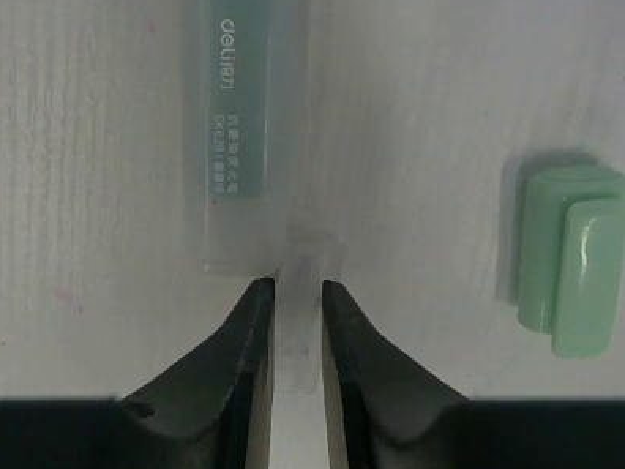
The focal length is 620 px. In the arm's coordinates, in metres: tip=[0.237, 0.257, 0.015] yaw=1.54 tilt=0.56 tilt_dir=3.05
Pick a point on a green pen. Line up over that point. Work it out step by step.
Green pen: pixel (243, 51)
Where the gripper would land: (296, 285)
Error right in the picture: about -0.011 m
Error up in the picture: about 0.058 m
Picture right, in the arm's axes = (cos(yaw), sin(yaw)) = (cos(1.54), sin(1.54)) = (0.031, 1.000)
Picture up, in the arm's axes = (-sin(yaw), cos(yaw)) = (-1.000, 0.031)
Move = error right * picture right + error up * picture up = -0.011 * (0.031, 1.000) + 0.058 * (-1.000, 0.031) = (-0.058, -0.009) m
Target = tip + move = (0.237, 0.257) + (-0.058, -0.009) = (0.179, 0.248) m
Distance to move = sqrt((-0.058)^2 + (-0.009)^2) = 0.059 m
Already lined up (within 0.02 m)? 0.059 >= 0.02, so no
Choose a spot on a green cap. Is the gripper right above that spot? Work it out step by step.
Green cap: pixel (576, 204)
Where the gripper would land: (296, 285)
Error right in the picture: about 0.062 m
Error up in the picture: about 0.024 m
Picture right, in the arm's axes = (cos(yaw), sin(yaw)) = (cos(1.54), sin(1.54)) = (0.031, 1.000)
Picture up, in the arm's axes = (-sin(yaw), cos(yaw)) = (-1.000, 0.031)
Move = error right * picture right + error up * picture up = 0.062 * (0.031, 1.000) + 0.024 * (-1.000, 0.031) = (-0.022, 0.063) m
Target = tip + move = (0.237, 0.257) + (-0.022, 0.063) = (0.215, 0.320) m
Distance to move = sqrt((-0.022)^2 + 0.063^2) = 0.067 m
Lined up (within 0.02 m)? 0.067 >= 0.02, so no
